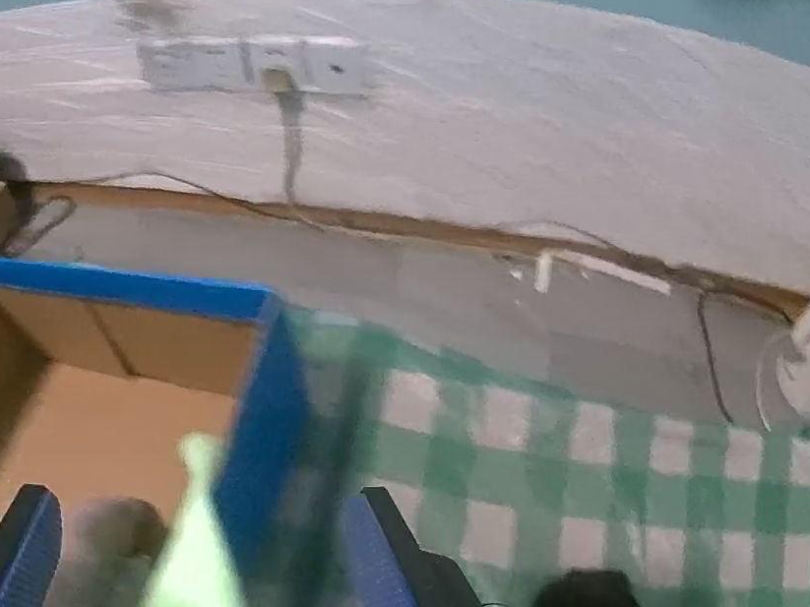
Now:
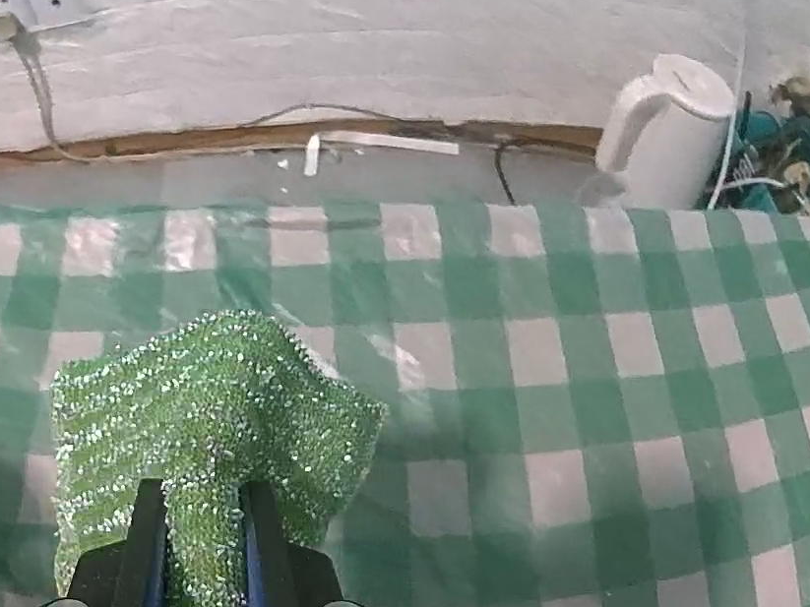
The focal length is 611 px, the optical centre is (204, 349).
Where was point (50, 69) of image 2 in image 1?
[309, 131]
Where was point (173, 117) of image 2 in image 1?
[420, 206]
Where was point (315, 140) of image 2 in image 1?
[547, 255]
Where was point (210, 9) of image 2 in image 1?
[487, 114]
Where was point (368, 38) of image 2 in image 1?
[622, 174]
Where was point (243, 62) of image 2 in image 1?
[503, 170]
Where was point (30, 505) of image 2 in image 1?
out of view
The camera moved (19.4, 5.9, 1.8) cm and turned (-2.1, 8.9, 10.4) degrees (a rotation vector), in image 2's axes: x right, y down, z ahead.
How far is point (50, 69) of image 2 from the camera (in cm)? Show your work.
Match in image 1: (309, 131)
Lens distortion: too large to triangulate
Depth ≈ 83.7 cm
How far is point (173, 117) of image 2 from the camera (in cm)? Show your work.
Match in image 1: (420, 206)
Lens distortion: too large to triangulate
Depth ≈ 90.0 cm
